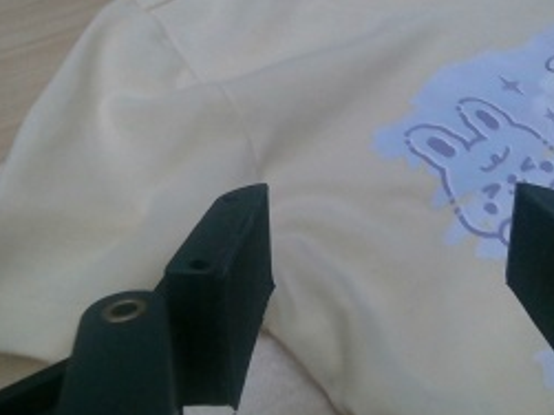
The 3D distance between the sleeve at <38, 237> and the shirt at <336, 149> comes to 12.6cm.
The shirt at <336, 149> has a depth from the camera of 21.3cm.
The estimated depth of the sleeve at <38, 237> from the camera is 20.1cm.
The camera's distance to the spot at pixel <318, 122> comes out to 22.1cm.
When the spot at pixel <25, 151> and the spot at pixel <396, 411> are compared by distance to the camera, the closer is the spot at pixel <396, 411>.
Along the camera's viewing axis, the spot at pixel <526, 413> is 15.5cm out.
